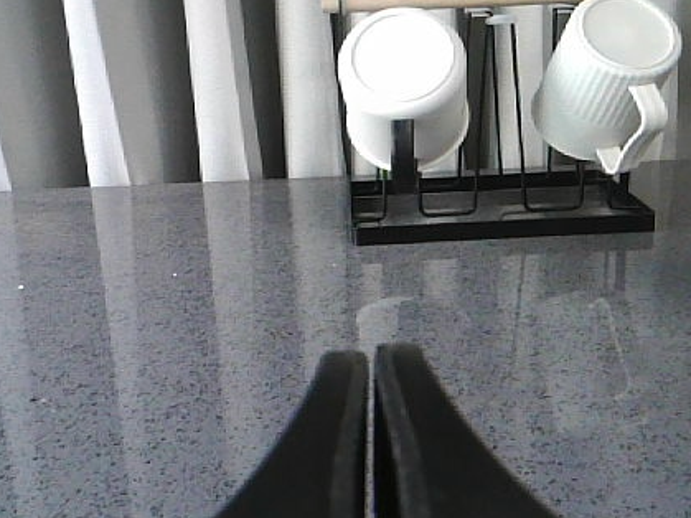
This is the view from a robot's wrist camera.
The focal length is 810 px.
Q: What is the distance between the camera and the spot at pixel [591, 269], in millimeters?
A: Around 525 millimeters.
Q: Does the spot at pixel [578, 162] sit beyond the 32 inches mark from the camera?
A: Nope.
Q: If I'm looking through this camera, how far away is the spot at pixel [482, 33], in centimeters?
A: Around 69.9 centimeters.
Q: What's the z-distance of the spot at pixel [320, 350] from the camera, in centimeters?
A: Around 44.4 centimeters.
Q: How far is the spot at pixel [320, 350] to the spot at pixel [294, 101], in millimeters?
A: Around 367 millimeters.
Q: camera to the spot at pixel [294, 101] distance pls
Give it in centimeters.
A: Around 75.2 centimeters.
